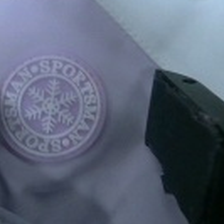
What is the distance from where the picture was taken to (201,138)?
7.9 centimetres

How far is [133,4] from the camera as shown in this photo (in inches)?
5.11

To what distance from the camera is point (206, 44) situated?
0.382ft

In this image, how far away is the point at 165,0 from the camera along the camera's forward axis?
0.132m

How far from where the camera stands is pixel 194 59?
115 millimetres

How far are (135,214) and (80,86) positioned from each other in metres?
0.036

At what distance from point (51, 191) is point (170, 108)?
0.037 metres

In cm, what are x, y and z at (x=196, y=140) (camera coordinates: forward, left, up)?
(8.1, -1.6, -0.6)

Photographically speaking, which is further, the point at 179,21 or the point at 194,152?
the point at 179,21

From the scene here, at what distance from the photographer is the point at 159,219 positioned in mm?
100

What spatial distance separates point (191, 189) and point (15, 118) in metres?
0.046

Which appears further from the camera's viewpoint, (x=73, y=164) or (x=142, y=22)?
(x=142, y=22)

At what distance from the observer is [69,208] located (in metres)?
0.098

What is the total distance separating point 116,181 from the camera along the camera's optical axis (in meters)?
0.101

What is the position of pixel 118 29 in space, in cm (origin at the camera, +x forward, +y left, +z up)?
(12.4, -0.2, 2.8)

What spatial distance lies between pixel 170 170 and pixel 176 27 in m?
0.048
